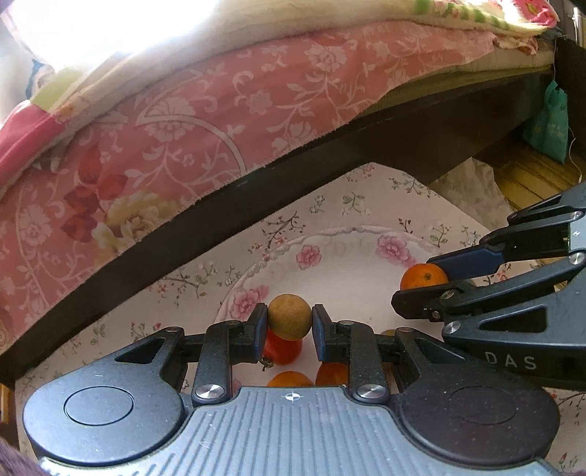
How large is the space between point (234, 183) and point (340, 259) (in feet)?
0.39

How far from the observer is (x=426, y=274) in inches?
5.86

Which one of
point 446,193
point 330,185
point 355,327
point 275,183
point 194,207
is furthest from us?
point 446,193

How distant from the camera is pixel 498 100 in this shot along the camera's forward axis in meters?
0.40

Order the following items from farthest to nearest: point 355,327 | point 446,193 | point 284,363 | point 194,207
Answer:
point 446,193 > point 194,207 > point 284,363 > point 355,327

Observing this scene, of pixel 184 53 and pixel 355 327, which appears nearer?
pixel 355 327

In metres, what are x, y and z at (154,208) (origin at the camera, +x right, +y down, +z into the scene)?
(-0.121, -0.033, 0.217)

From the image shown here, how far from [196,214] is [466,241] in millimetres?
248

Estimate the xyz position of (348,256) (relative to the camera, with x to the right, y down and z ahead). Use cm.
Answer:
(4.4, 0.8, 20.8)

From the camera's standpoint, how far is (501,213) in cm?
54.1

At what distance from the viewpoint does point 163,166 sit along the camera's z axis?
210 mm

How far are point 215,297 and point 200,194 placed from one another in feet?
0.30

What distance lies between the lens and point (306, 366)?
171 mm

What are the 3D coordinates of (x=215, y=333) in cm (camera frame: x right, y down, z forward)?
(-3.0, 3.4, 10.0)

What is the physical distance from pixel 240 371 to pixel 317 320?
76mm

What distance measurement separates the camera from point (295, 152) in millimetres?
257

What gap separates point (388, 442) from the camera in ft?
0.13

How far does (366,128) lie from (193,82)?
0.615ft

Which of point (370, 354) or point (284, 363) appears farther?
point (284, 363)

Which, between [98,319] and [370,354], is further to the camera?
[98,319]

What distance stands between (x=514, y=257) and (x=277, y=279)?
6.46 inches

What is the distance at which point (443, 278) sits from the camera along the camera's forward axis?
0.15m

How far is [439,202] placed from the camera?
0.803ft
